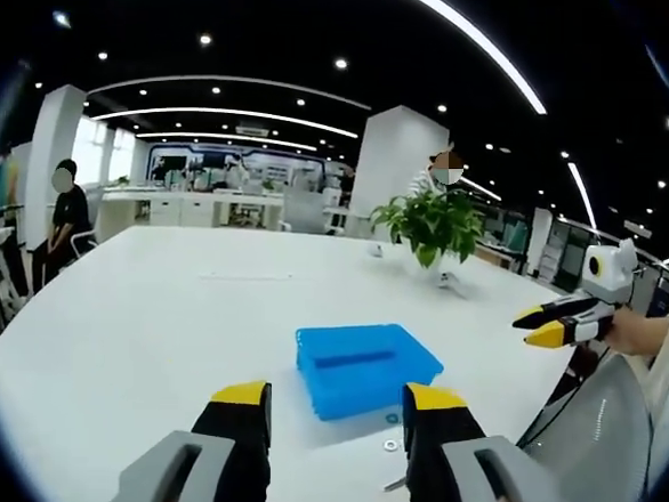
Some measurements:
Which sits further from the lens, the spot at 174,208 or the spot at 256,247?
Answer:
The spot at 174,208.
Which sits further from the lens, the spot at 313,391 or the spot at 255,159?
Answer:
The spot at 255,159.
Which sits further from the lens, the spot at 256,354 or the spot at 201,285?
Answer:
The spot at 201,285.
Please tell me the depth of the spot at 405,276 as seen from the camera. A rough figure will do.
Answer:
Roughly 80 centimeters.
